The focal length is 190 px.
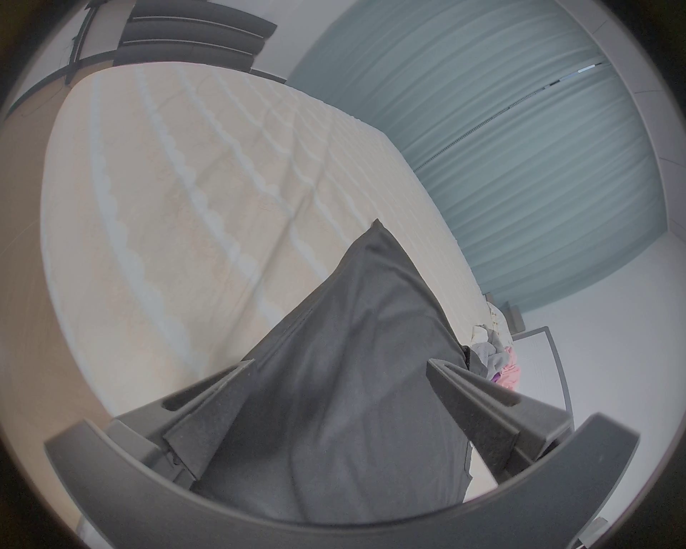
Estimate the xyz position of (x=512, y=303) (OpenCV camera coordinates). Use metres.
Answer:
(1.701, 0.290, 1.429)

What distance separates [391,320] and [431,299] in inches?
6.67

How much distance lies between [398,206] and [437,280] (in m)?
0.23

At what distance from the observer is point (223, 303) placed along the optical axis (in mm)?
127

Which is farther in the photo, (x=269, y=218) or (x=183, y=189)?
(x=269, y=218)

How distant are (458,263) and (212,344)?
1.03m

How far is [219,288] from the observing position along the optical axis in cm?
12.9

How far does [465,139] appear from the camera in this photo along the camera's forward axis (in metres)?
1.02

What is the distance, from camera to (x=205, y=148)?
6.02 inches

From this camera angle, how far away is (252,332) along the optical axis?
0.14 m

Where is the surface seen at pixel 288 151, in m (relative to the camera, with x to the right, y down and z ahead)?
(-0.083, -0.189, 0.249)

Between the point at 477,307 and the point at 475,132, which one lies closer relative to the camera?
the point at 477,307

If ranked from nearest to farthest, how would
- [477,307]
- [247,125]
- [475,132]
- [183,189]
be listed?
[183,189] → [247,125] → [477,307] → [475,132]

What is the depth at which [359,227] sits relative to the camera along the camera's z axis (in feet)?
1.00

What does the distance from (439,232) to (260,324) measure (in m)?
0.88

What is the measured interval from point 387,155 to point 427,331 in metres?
0.80

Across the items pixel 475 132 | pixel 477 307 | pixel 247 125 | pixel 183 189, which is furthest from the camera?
pixel 475 132

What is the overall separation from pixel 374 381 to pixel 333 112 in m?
0.78

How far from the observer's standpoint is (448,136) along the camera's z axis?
42.14 inches

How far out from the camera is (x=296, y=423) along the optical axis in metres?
0.12

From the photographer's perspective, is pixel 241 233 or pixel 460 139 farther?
pixel 460 139

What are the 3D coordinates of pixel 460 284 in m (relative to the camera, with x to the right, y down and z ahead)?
(0.500, 0.042, 0.708)

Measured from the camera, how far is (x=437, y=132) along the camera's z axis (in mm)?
1092
